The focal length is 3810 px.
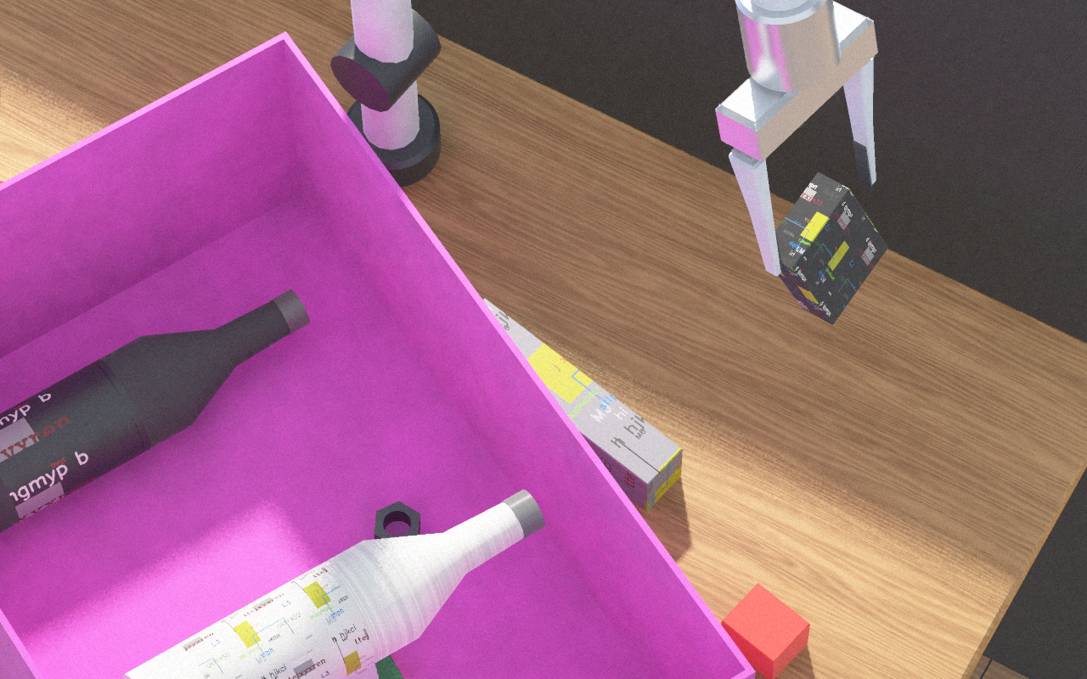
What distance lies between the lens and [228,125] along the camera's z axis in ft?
9.169

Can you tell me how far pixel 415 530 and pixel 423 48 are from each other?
0.359 meters

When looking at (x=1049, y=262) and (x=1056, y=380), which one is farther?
(x=1049, y=262)

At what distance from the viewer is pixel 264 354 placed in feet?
9.410

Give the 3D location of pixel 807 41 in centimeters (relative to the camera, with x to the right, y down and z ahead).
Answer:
(16.8, -19.1, 243.0)

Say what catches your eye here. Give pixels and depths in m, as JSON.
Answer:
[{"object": "bottle", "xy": [347, 605], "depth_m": 2.529}, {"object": "box", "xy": [827, 248], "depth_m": 2.592}]

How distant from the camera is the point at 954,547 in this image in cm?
279.1

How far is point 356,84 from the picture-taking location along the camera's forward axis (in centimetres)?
283.4

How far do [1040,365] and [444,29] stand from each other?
0.682m

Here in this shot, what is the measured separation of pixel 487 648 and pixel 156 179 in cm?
42.1

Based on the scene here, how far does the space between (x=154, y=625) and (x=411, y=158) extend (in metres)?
0.419

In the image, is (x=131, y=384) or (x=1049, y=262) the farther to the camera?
(x=1049, y=262)

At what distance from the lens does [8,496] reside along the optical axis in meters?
2.745

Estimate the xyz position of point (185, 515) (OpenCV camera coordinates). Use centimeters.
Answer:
(-26.4, 13.0, 280.4)

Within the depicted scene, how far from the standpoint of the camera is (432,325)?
278.2cm

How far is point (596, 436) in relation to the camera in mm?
2785

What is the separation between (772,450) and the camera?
9.286ft
